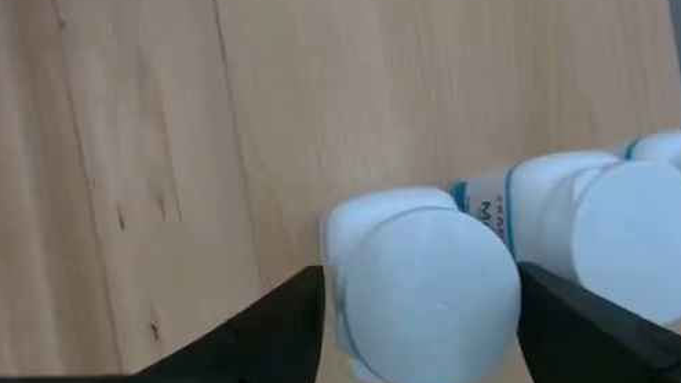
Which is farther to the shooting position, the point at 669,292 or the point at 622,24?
the point at 622,24

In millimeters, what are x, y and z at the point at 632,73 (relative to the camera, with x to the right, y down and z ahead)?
(132, -53, 193)

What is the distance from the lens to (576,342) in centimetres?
7.2

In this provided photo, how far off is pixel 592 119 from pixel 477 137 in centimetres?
5.5

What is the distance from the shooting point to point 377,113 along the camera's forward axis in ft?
0.59

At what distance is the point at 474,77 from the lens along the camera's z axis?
0.18 metres

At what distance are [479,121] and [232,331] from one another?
0.14m

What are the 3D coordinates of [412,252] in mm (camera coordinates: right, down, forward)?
(15, 12, 89)

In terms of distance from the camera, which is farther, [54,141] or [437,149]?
[54,141]

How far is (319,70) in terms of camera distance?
0.18 metres

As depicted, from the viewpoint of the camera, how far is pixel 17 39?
30.9cm

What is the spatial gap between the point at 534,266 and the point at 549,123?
11.1 cm

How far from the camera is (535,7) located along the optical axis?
0.624 feet

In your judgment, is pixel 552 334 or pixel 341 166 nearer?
pixel 552 334

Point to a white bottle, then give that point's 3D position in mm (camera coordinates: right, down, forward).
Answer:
(421,295), at (16, 21, 89)

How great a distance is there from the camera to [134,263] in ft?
1.00

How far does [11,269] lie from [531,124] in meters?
0.32

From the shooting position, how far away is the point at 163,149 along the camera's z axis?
313 mm
